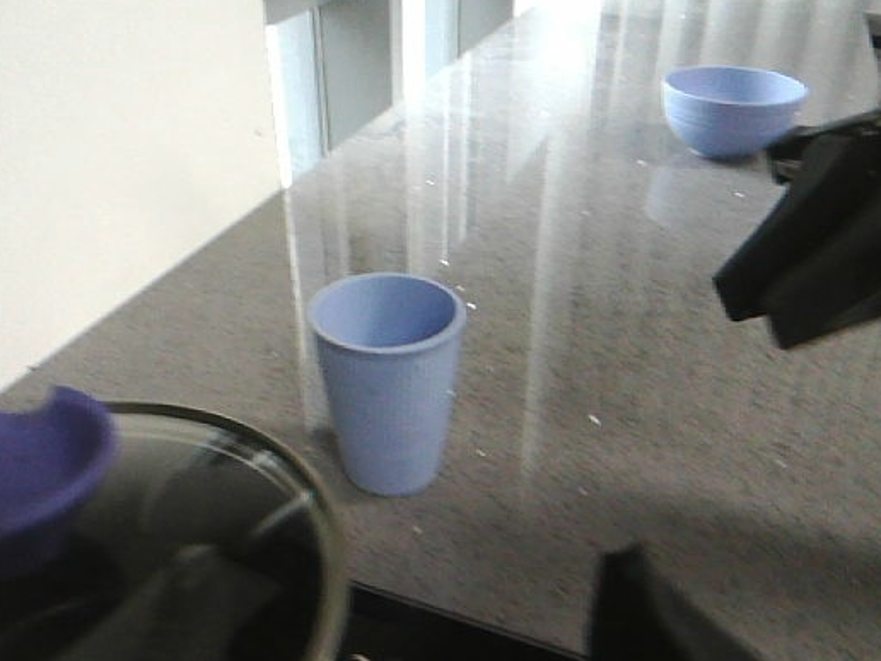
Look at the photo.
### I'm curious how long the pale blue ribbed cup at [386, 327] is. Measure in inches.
approx. 5.0 inches

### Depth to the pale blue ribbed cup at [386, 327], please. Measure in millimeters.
approx. 492 millimeters

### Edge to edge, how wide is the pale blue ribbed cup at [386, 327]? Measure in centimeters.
approx. 7.1 centimeters

